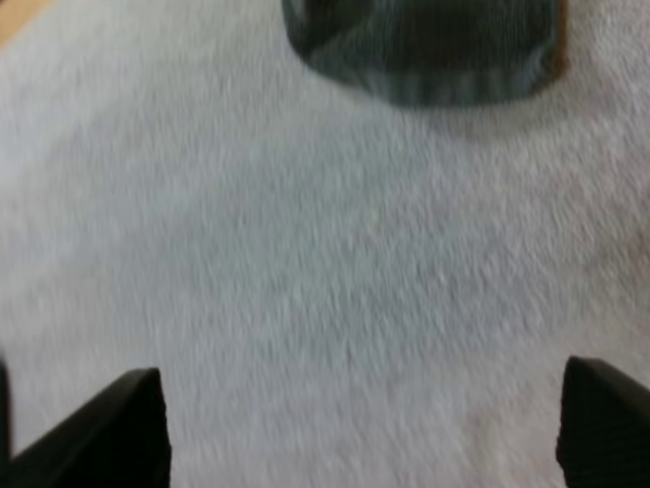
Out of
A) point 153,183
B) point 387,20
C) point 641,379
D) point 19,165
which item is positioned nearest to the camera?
point 641,379

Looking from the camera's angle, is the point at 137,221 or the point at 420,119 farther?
the point at 137,221

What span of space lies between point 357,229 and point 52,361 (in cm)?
31.5

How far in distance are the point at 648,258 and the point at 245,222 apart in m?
0.233

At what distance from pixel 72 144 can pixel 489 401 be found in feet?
1.367

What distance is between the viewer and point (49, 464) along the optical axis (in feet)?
0.248

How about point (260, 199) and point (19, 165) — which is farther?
point (19, 165)

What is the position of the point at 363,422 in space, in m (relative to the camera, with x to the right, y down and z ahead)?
(0.020, 0.091, 0.336)

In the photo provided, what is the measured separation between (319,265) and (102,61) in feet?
0.967

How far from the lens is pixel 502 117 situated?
12.23 inches

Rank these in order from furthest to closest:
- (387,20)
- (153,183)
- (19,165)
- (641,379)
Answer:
(19,165) > (153,183) > (387,20) > (641,379)

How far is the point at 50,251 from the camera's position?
0.560 meters

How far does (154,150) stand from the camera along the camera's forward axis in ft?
1.582

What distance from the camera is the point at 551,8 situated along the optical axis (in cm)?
30.2

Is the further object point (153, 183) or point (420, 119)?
point (153, 183)

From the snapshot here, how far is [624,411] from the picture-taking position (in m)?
0.089

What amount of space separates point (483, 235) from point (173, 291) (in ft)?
0.750

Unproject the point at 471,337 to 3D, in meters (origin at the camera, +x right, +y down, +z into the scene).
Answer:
(0.067, 0.043, 0.305)

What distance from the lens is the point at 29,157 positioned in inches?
23.75

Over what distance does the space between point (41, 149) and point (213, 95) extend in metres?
0.226

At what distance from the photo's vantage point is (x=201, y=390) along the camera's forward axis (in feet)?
1.372

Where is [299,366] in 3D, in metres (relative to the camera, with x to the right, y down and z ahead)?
(-0.014, 0.069, 0.369)

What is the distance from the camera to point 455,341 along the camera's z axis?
0.309m
